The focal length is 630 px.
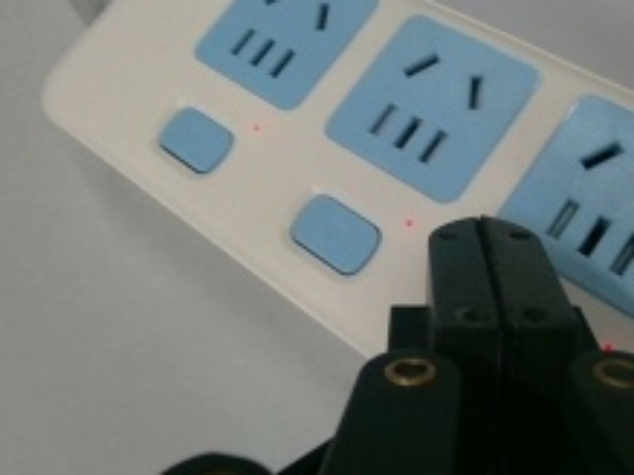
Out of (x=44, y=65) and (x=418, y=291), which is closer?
(x=418, y=291)

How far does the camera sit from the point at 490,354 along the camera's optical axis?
7.2 cm

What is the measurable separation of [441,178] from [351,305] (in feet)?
0.098

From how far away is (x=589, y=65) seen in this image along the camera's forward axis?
146 mm

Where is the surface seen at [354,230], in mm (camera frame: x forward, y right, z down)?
(123, 8, -1)

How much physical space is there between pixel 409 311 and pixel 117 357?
10.2 centimetres

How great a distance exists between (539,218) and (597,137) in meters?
0.019

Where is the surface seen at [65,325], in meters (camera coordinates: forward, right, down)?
(0.176, -0.065, 0.023)

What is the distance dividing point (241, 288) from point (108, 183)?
2.18 inches

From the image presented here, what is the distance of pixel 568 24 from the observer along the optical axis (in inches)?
5.97

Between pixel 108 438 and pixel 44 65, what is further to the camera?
pixel 44 65

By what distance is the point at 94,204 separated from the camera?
187mm

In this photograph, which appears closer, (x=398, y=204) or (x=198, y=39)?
(x=398, y=204)

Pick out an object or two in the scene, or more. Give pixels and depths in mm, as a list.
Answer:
- blue switch buttons (334, 230): 124 mm
- white power strip (238, 181): 136 mm

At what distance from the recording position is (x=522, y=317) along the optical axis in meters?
0.072

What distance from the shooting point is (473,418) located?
0.242 ft

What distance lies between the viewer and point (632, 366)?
6.6 centimetres

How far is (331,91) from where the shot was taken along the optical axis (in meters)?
0.135
